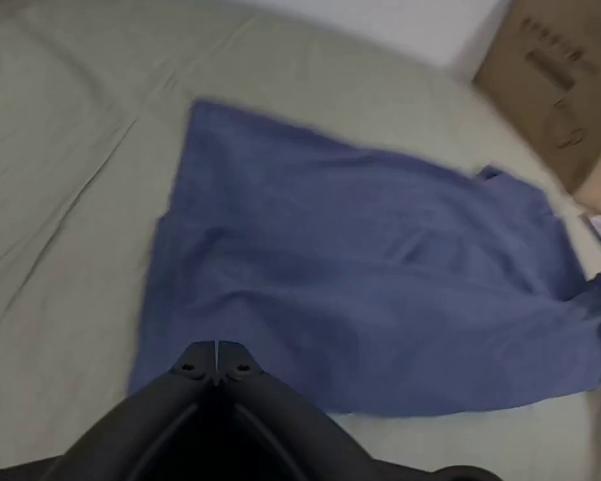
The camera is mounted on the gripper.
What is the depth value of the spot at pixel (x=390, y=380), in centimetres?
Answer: Depth: 26.7 cm.
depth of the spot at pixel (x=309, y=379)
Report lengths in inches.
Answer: About 9.6 in.
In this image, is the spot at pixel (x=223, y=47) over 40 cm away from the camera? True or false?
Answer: True
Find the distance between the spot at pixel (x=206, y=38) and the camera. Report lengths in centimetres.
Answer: 57.8 cm.
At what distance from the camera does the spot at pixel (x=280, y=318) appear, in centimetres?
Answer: Maybe 26.7 cm.
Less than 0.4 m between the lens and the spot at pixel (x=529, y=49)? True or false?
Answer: False
